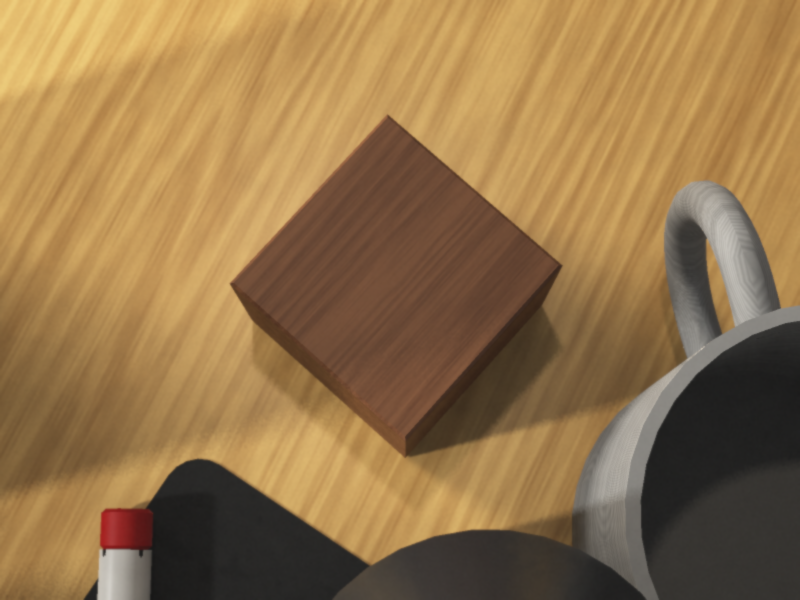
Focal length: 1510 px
Input: Tell me the distance from the viewpoint to the mug at pixel 710,432.
A) 3.3 inches B) 7.0 inches C) 1.5 inches D) 15.1 inches
Output: D)
Input: What is the depth value of the cube at pixel 396,284?
A) 13.4 inches B) 6.2 inches
Output: A)
Input: Camera-to-point at 286,193 range?
A) 8.1 inches B) 15.7 inches C) 4.2 inches
Output: B)
Input: How far away does the point at 538,252 sit from the point where this was shot?
A) 13.4 inches B) 9.5 inches
Output: A)
